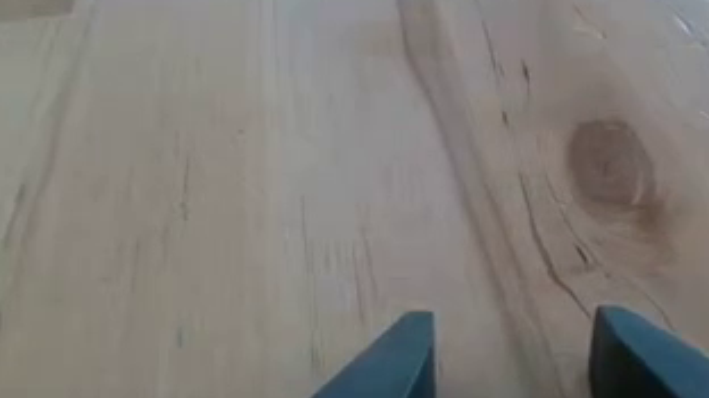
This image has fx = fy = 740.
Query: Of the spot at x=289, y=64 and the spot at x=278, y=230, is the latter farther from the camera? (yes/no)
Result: No
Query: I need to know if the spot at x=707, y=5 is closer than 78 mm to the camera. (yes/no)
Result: No
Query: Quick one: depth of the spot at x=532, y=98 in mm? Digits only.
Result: 161
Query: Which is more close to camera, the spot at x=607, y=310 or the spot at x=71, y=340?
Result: spot at x=607, y=310
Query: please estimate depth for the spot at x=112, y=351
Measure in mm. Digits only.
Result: 127
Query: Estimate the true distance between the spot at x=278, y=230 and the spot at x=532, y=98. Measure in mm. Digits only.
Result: 64
